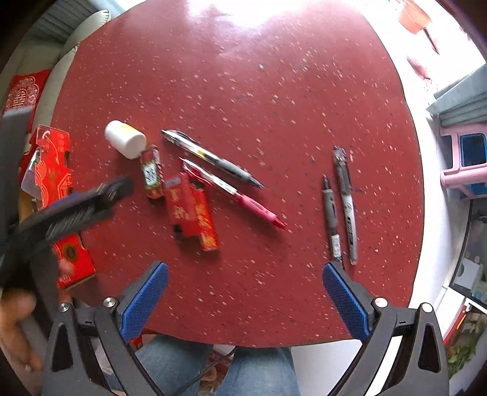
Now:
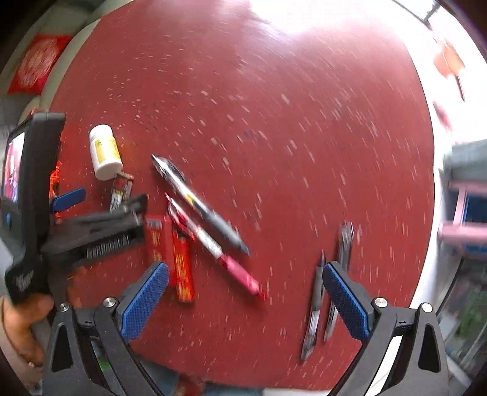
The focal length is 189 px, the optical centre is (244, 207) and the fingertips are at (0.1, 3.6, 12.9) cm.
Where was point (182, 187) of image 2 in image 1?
[192, 146]
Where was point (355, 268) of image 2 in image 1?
[357, 188]
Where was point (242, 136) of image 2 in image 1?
[235, 99]
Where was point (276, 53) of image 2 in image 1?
[247, 36]
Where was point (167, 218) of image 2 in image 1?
[183, 174]
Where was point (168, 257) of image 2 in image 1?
[189, 209]
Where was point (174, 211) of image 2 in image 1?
[188, 167]
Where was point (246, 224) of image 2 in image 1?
[252, 162]
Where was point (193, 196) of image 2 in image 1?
[203, 151]
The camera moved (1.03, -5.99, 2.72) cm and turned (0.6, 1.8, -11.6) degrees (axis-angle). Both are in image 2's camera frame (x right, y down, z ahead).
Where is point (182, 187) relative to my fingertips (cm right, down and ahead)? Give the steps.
In image 1: (192, 146)
Lens distortion: too large to triangulate
Depth ≈ 18.1 cm
Right of the camera ≈ -6.3 cm
Down from the camera ≈ -2.0 cm
From the fingertips = (right, down, depth) − fingertips = (-6.3, -2.0, 18.1) − (0.1, 3.6, 12.9) = (-6.4, -5.6, 5.2) cm
Between the fingers? no
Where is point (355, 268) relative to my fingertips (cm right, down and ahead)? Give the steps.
In image 1: (357, 188)
Lens distortion: too large to triangulate
Depth ≈ 16.9 cm
Right of the camera ≈ 11.8 cm
Down from the camera ≈ 6.5 cm
From the fingertips = (right, down, depth) − fingertips = (11.8, 6.5, 16.9) − (0.1, 3.6, 12.9) = (11.7, 2.9, 4.0) cm
Between the fingers? no
